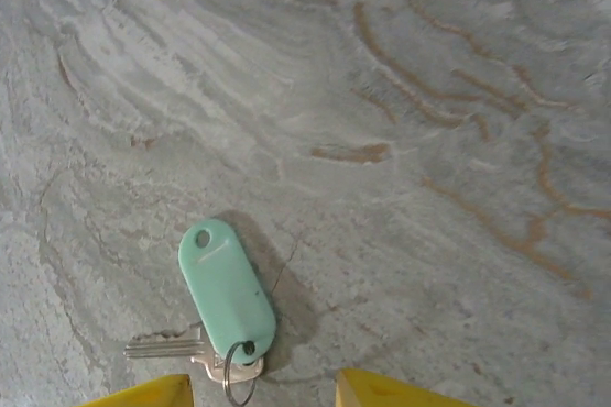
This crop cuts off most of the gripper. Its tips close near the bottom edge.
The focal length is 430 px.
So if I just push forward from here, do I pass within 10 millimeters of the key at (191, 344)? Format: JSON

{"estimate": false}

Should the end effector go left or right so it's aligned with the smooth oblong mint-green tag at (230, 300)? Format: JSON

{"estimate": "left"}

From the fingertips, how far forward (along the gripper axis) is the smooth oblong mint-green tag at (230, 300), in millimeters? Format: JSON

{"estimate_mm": 42}

